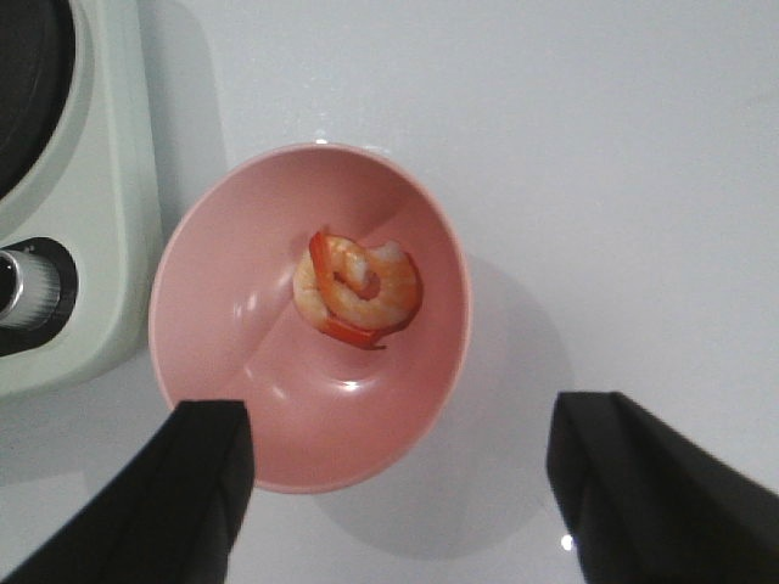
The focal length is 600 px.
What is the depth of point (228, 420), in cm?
10.0
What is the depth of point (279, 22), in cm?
33.3
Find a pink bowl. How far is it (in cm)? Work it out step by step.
Pixel: (336, 408)
Endpoints: (195, 205), (434, 421)
Span in the image = √((434 − 195)² + (421 − 205)²) = 322 px
Physical span ≈ 13.2 cm
Depth = focal length × physical span ÷ span in the image = 600 × 13.2 ÷ 322 = 24.6 cm
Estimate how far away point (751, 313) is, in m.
0.24
